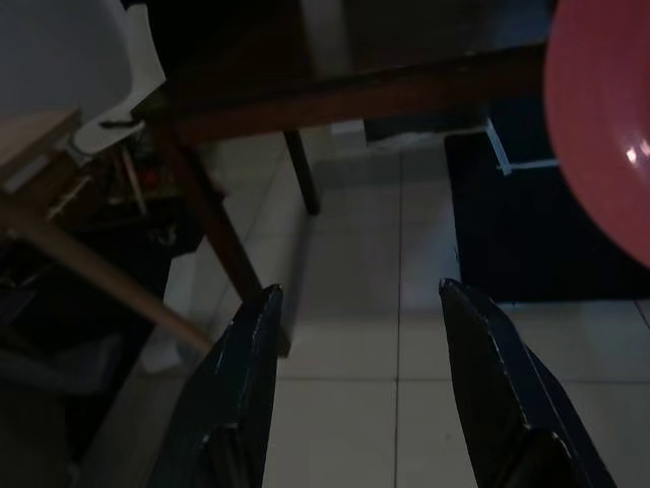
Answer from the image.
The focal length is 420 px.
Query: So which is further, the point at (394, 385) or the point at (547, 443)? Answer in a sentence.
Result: Out of the point at (394, 385) and the point at (547, 443), the one further from the camera is the point at (394, 385).
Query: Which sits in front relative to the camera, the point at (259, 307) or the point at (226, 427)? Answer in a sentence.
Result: Looking at the point at (259, 307) and the point at (226, 427), what sits nearer the lens is the point at (226, 427).
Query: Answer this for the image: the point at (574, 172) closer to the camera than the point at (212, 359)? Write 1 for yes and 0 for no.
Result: 0
